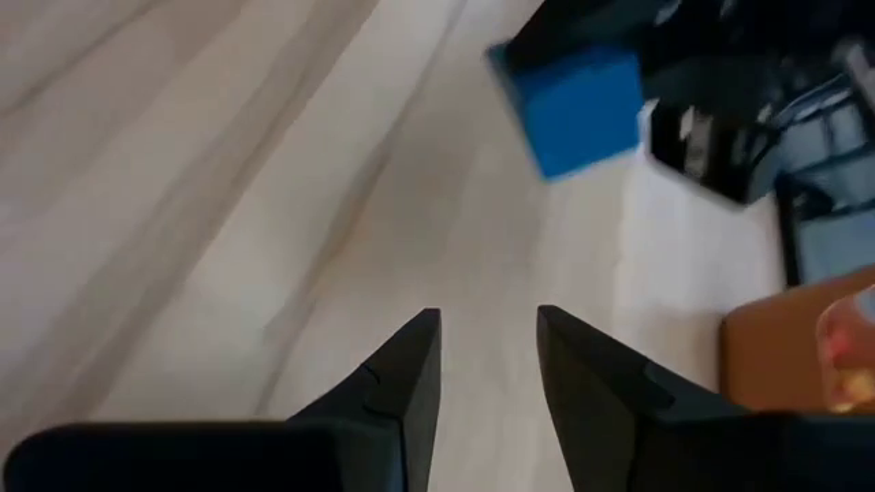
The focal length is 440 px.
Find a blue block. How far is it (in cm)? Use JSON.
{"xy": [576, 97], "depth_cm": 11.9}
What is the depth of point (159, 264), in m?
0.16
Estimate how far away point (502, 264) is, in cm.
25.9
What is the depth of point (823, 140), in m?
3.18
